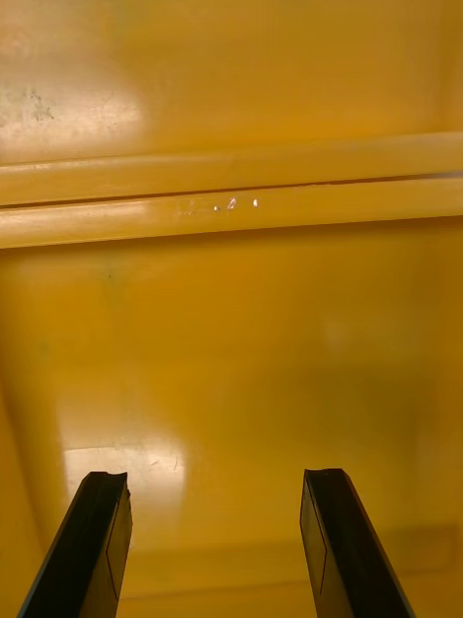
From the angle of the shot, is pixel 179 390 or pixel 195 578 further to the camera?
pixel 195 578

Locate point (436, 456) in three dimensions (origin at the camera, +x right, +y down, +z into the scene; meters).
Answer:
(0.141, 0.101, 0.269)

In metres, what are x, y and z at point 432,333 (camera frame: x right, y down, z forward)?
(0.124, 0.015, 0.241)

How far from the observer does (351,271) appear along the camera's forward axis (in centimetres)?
22.7

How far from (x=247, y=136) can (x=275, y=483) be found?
221 mm

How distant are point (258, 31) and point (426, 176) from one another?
0.113 metres

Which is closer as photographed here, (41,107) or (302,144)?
(302,144)

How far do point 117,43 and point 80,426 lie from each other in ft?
0.720

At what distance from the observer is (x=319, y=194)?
15.1cm

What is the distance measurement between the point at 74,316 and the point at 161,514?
15.3 centimetres

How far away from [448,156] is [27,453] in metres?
0.285

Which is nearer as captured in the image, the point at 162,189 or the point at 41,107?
the point at 162,189

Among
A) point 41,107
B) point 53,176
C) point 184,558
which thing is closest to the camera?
point 53,176

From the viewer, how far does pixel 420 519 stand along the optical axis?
0.285 m

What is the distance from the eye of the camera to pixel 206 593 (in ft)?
0.962

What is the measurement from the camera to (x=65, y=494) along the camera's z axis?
262 millimetres

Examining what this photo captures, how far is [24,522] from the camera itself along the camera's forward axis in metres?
0.256

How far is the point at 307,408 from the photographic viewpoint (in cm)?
25.2

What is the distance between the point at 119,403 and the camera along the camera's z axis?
9.57 inches

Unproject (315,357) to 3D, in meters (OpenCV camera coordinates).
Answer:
(0.052, 0.030, 0.242)

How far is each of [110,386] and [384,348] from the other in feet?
0.563

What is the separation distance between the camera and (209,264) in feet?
0.723

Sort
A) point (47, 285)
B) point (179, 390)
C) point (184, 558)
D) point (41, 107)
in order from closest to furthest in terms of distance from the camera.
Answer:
point (41, 107) < point (47, 285) < point (179, 390) < point (184, 558)
